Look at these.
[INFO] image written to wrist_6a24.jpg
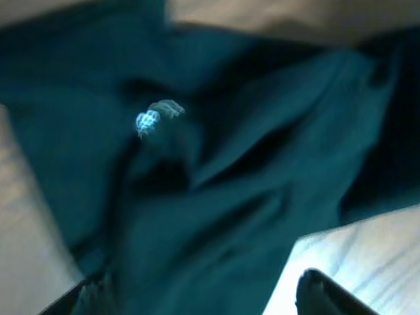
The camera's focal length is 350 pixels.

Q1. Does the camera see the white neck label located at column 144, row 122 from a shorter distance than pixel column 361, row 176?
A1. yes

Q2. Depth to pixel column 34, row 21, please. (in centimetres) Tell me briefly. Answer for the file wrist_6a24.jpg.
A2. It's about 23.1 cm away.

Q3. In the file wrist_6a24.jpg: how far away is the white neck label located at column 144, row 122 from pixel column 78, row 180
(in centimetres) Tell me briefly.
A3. That's roughly 6.2 cm.

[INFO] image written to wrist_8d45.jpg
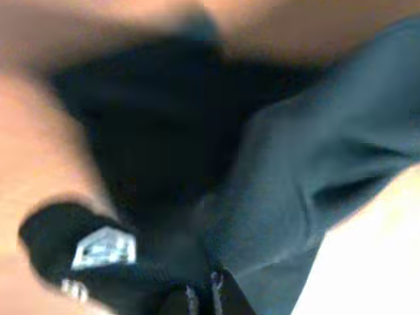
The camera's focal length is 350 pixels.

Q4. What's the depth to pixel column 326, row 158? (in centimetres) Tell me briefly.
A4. 29.0 cm or so.

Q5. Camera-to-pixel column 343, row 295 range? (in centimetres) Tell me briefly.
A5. Somewhere near 33.5 cm.

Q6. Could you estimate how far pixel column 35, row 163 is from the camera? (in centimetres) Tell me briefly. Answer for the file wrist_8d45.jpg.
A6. Close to 27.6 cm.

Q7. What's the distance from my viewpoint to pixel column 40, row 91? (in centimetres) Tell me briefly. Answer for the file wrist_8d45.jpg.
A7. Looks like 27.8 cm.

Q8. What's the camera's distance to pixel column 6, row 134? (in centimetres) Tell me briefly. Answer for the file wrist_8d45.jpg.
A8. Close to 27.2 cm.

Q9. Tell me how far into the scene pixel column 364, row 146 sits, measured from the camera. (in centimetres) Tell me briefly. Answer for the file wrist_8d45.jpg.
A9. Depth: 29.7 cm.

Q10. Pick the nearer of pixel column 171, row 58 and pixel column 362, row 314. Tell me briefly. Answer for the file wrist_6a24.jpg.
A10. Pixel column 362, row 314 is closer.

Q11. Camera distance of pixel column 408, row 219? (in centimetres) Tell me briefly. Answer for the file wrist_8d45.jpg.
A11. Approximately 35.2 cm.

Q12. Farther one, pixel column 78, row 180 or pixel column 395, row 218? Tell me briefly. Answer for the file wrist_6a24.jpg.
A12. My answer is pixel column 395, row 218.

